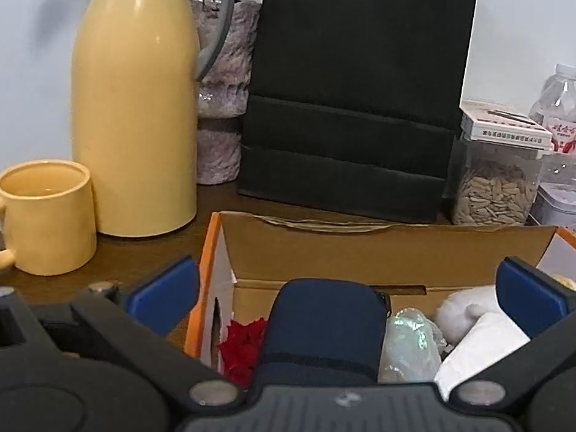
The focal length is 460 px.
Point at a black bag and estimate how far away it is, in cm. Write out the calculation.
Location: (361, 84)
Edge pixels: (257, 31), (466, 60)
Apparent span = √((466 - 257)² + (60 - 31)²) = 211 px
Real span ≈ 24.7 cm
Distance from the camera = focal length · real span / apparent span = 460 · 24.7 / 211 = 53.8 cm
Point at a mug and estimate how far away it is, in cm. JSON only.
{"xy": [43, 216], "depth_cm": 31.0}
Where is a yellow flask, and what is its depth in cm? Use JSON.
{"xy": [138, 103], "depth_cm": 38.6}
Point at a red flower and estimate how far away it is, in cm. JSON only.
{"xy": [242, 344], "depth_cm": 27.1}
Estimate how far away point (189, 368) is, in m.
0.07
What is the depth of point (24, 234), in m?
0.31
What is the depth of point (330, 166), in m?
0.55
